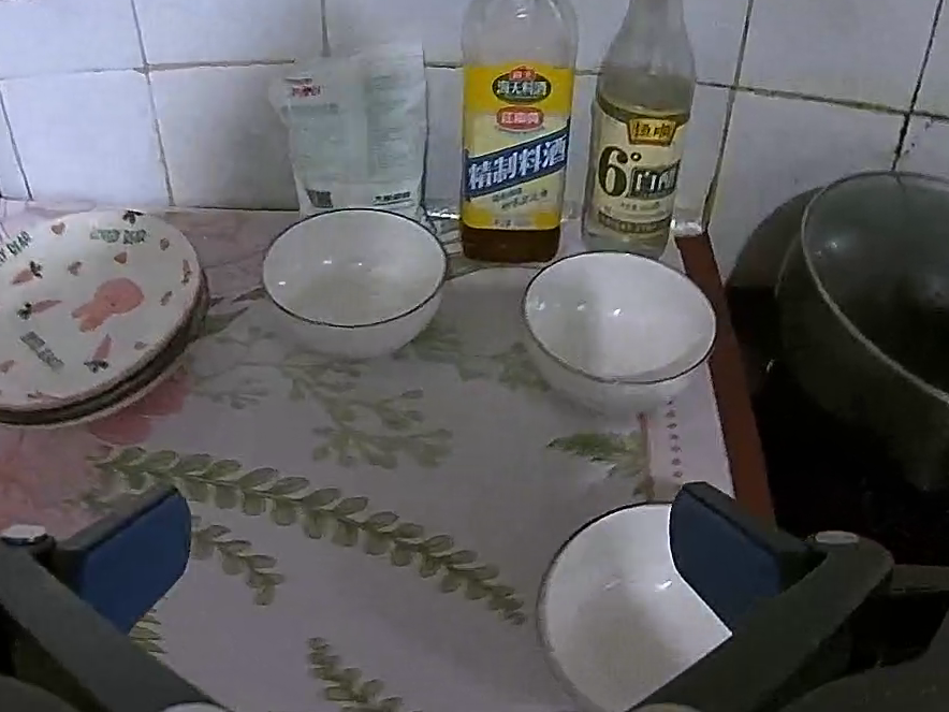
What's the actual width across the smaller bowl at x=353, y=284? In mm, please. 113 mm
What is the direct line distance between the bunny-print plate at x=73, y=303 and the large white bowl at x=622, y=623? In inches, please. 16.3 in
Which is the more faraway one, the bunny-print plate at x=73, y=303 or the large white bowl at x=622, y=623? The bunny-print plate
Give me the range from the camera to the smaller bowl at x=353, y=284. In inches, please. 21.3 in
